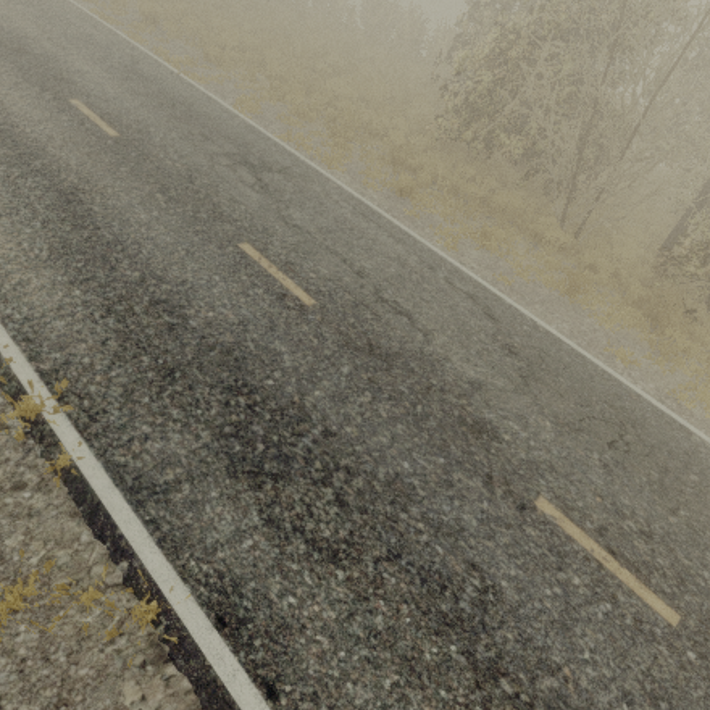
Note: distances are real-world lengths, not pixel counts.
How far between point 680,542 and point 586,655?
86.0 inches

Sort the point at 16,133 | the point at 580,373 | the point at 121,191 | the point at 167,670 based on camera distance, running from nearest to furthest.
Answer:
the point at 167,670 < the point at 580,373 < the point at 121,191 < the point at 16,133

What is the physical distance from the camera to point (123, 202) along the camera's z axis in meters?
8.61

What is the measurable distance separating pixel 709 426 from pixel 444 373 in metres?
4.66

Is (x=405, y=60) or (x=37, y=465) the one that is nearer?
(x=37, y=465)

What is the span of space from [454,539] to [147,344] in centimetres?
421

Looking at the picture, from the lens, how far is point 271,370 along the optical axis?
21.0 feet

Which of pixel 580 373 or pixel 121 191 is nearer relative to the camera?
pixel 580 373

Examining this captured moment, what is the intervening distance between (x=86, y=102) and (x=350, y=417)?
31.2 ft

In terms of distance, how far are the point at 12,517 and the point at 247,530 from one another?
2.07 m

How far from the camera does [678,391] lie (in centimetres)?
873

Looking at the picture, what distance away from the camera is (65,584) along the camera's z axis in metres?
4.10

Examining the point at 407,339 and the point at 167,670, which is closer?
the point at 167,670

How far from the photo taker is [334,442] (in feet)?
18.8

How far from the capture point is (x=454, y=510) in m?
5.35

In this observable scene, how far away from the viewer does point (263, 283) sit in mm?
7780

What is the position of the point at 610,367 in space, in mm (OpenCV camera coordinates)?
(4382, 241, 8735)

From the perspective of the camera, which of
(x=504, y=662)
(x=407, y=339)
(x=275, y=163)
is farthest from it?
(x=275, y=163)

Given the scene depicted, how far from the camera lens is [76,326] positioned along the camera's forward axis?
20.7 feet

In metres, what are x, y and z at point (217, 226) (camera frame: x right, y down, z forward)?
(-2.23, -2.03, 8.69)

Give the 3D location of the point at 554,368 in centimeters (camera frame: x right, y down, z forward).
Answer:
(311, 24, 796)

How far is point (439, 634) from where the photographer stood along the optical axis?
4315 mm
